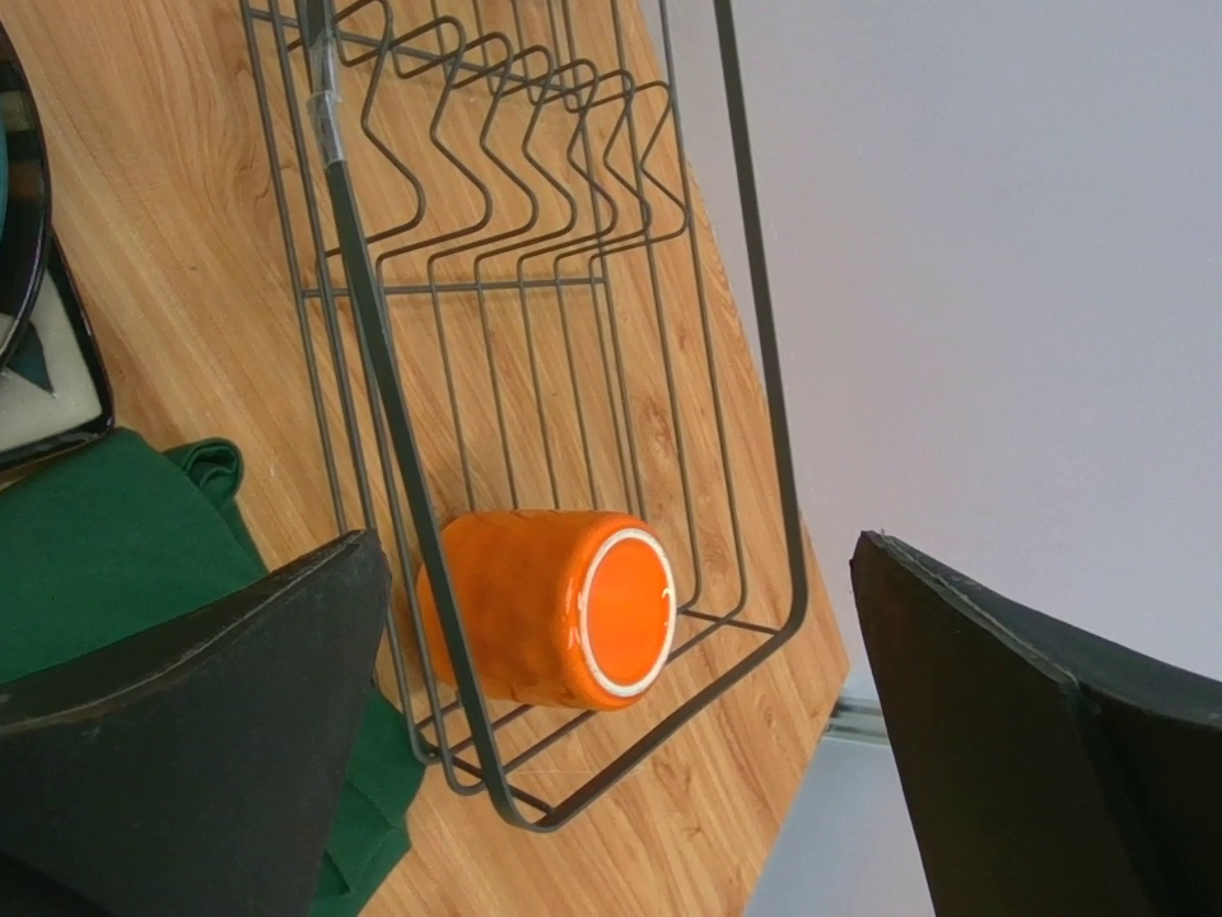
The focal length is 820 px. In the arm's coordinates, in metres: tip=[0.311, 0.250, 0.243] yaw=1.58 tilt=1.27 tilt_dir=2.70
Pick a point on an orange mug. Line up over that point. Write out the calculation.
Orange mug: at (560, 575)
Spot straight below the gripper: (131, 566)
Offset right in the picture ≈ 0.125 m
Offset up in the picture ≈ -0.002 m
Picture right, in the arm's axes = (cos(yaw), sin(yaw)) = (cos(1.58), sin(1.58)) = (-0.009, 1.000)
Picture up, in the arm's axes = (-sin(yaw), cos(yaw)) = (-1.000, -0.009)
Move = offset right × picture right + offset up × picture up = 0.125 × (-0.009, 1.000) + (-0.002) × (-1.000, -0.009) = (0.001, 0.125) m
New position = tip + move = (0.311, 0.250) + (0.001, 0.125) = (0.312, 0.375) m
Length of the move = √(0.001² + 0.125²) = 0.125 m
Lined up already (within 0.02 m)? 0.125 ≥ 0.02, so no
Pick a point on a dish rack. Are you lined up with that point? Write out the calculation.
Dish rack: at (509, 322)
Spot straight below the gripper: (131, 566)
Offset right in the picture ≈ 0.191 m
Offset up in the picture ≈ 0.137 m
Picture right, in the arm's axes = (cos(yaw), sin(yaw)) = (cos(1.58), sin(1.58)) = (-0.009, 1.000)
Picture up, in the arm's axes = (-sin(yaw), cos(yaw)) = (-1.000, -0.009)
Move = offset right × picture right + offset up × picture up = 0.191 × (-0.009, 1.000) + 0.137 × (-1.000, -0.009) = (-0.139, 0.190) m
New position = tip + move = (0.311, 0.250) + (-0.139, 0.190) = (0.172, 0.440) m
Length of the move = √((-0.139)² + 0.190²) = 0.235 m
Lined up (within 0.02 m)? 0.235 ≥ 0.02, so no
